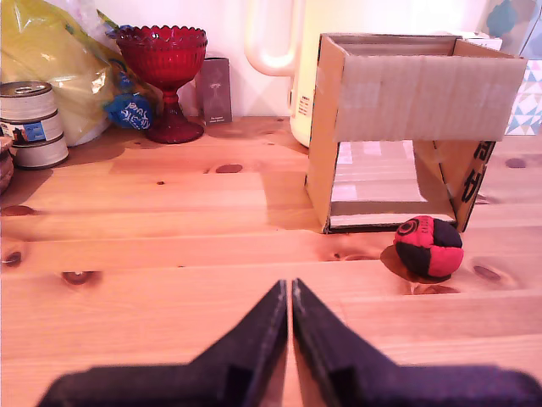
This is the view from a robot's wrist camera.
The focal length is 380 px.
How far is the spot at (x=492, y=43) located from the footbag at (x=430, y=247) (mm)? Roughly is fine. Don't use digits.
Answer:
three hundred ninety-five millimetres
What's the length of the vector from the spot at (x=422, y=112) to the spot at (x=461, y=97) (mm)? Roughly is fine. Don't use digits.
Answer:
thirty-three millimetres
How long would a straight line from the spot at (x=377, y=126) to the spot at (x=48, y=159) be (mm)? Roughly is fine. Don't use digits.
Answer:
four hundred sixteen millimetres
